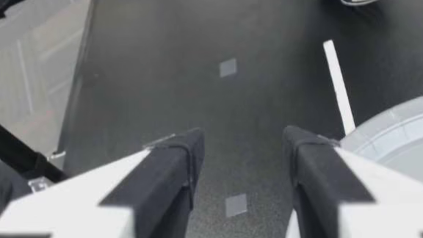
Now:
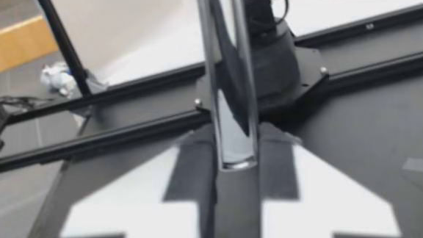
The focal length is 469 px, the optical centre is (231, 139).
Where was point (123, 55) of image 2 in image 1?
out of view
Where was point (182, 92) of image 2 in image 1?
out of view
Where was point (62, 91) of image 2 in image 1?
out of view
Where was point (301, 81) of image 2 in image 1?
out of view
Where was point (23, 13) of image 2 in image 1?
out of view
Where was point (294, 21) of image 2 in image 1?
out of view
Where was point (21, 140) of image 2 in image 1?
out of view
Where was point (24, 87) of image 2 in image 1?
out of view
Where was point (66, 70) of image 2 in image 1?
out of view
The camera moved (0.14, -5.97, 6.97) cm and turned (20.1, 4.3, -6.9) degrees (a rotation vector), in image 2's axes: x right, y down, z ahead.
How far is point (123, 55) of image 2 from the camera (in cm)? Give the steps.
Match in image 1: out of view, so can't triangulate
Estimated depth ~ 91.3 cm
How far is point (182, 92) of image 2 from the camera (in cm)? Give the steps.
Match in image 1: out of view, so can't triangulate
Estimated depth ~ 82.1 cm
